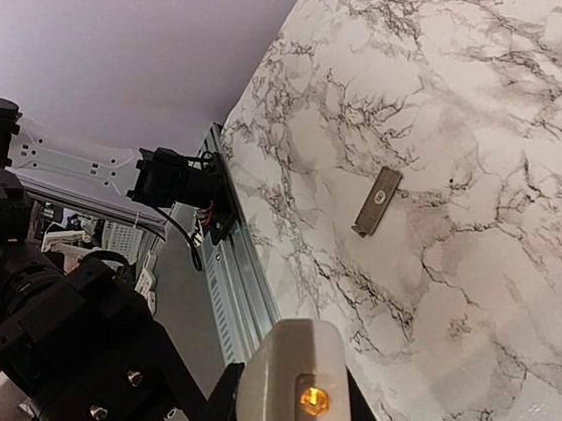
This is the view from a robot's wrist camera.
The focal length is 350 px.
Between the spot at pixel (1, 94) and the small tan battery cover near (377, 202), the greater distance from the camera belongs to the spot at pixel (1, 94).
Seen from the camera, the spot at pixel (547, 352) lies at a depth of fourteen centimetres.
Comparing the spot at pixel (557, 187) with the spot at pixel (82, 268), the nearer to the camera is the spot at pixel (82, 268).
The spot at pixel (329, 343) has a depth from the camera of six centimetres.
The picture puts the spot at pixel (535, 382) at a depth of fourteen centimetres.
